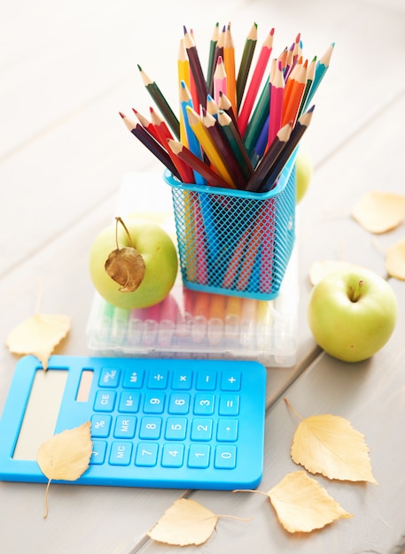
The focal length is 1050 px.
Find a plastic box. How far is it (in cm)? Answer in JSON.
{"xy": [197, 313], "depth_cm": 86.6}
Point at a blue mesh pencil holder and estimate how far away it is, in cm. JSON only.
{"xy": [235, 236], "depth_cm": 81.9}
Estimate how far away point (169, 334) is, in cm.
85.5
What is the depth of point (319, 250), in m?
0.929
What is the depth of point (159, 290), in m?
0.842
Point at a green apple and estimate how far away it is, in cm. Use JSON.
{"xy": [352, 313], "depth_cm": 80.6}
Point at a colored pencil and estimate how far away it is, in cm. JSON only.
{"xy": [255, 82], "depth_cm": 79.8}
